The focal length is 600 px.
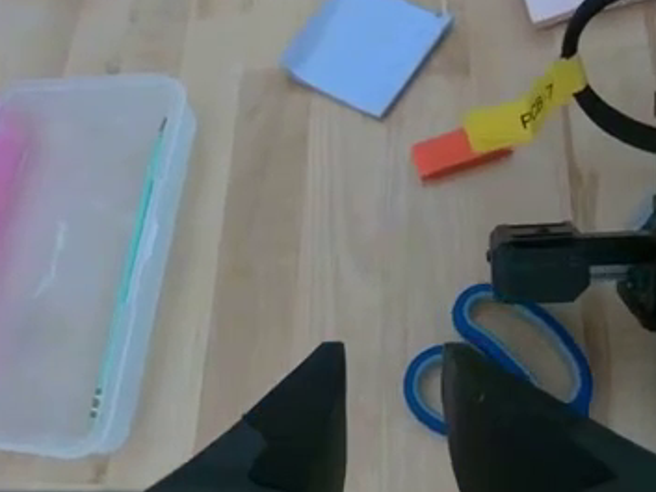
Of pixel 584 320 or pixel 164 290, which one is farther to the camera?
pixel 164 290

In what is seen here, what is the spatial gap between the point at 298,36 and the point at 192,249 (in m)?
0.153

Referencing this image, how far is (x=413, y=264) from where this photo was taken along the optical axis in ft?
0.996

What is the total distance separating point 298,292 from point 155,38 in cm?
22.4

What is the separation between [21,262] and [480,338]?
0.897ft

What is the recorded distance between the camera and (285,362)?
0.300m

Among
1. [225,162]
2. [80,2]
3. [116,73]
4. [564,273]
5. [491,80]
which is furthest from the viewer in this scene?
[80,2]

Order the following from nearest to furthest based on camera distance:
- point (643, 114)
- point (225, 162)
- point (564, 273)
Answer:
point (564, 273)
point (643, 114)
point (225, 162)

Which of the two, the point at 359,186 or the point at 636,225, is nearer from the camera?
the point at 636,225

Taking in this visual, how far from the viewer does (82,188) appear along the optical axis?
0.377 metres

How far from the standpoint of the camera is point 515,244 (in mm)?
214

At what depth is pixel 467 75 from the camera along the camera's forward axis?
341mm

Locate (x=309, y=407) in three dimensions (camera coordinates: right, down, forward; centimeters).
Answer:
(-0.2, 2.1, 7.9)

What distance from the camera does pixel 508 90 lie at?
12.99 inches

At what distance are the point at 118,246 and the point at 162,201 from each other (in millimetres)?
47

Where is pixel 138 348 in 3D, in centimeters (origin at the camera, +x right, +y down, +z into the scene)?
(-9.7, 5.3, 31.0)

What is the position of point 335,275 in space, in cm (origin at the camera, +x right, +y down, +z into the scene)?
(0.4, 1.6, 31.3)

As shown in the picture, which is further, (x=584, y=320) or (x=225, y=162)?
(x=225, y=162)

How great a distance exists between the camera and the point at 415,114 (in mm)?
339

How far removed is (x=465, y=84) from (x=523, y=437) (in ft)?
0.973

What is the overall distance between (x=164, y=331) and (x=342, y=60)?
188 millimetres

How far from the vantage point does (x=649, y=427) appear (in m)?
0.245

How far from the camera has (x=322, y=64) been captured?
36.5 cm
